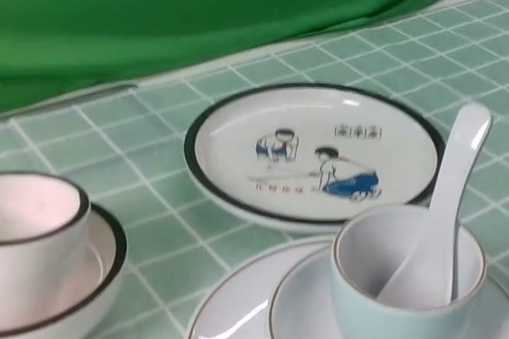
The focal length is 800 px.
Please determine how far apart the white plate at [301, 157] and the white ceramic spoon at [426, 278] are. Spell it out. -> Twenty-one centimetres.
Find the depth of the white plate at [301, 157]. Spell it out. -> Fifty-nine centimetres.
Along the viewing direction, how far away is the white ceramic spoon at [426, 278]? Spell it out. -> Forty centimetres.
